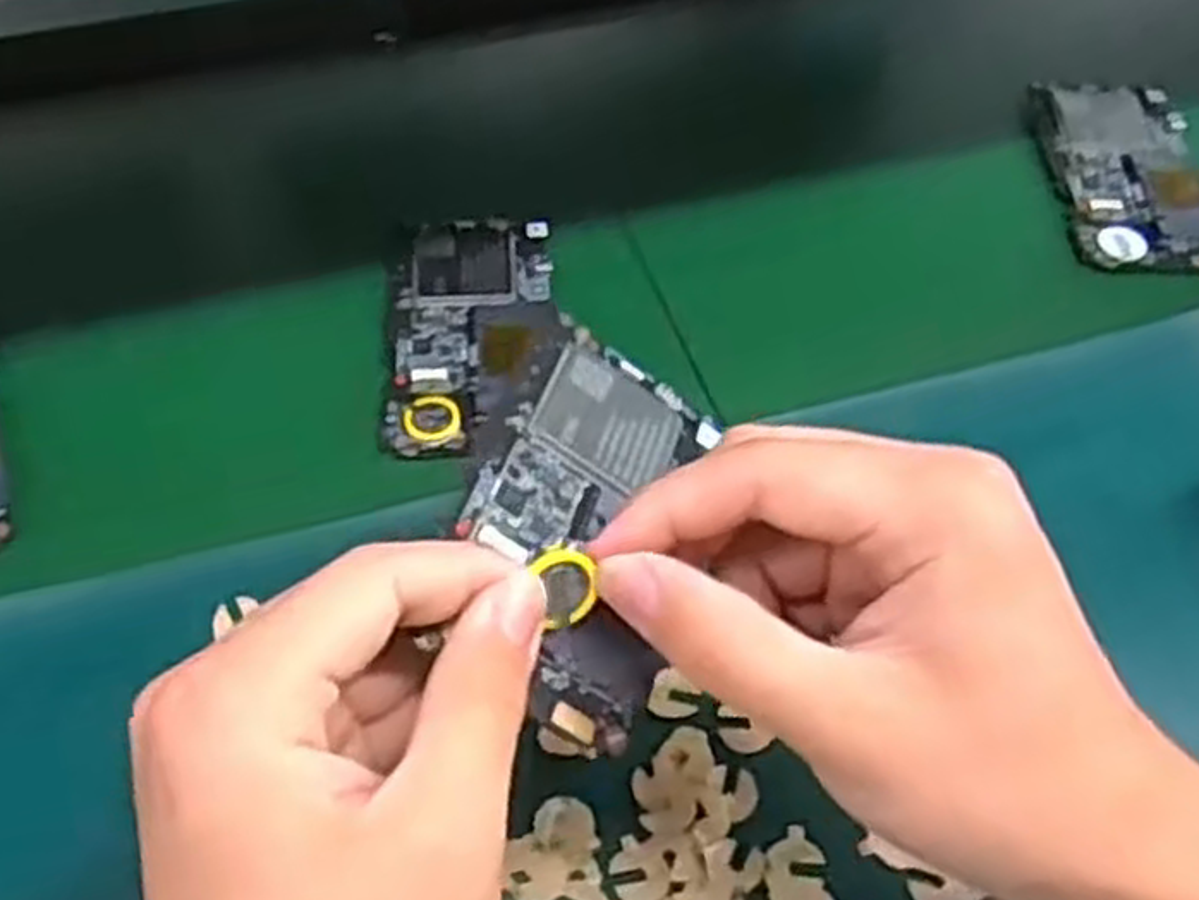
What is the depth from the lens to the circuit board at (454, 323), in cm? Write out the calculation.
Edge pixels: (461, 219), (461, 456)
True size parallel to the image plane ≈ 9.4 cm
Size in the image = 456 − 219 = 237 px
Focal length ≈ 1250 px
Distance from the camera = focal length × true size ÷ size in the image = 1250 × 9.4 ÷ 237 = 49.6 cm
